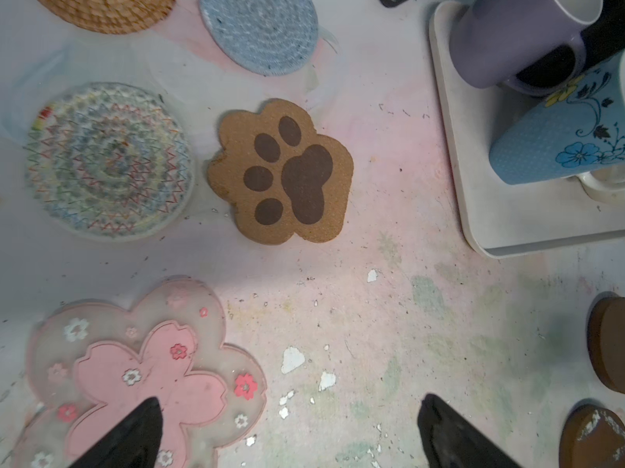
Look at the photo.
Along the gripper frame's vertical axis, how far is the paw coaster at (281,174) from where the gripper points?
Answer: 0.044m up
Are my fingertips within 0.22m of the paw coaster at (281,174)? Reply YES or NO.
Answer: YES
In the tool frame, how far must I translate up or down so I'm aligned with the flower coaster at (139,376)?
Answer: 0.063m down
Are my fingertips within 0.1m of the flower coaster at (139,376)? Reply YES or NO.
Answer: NO
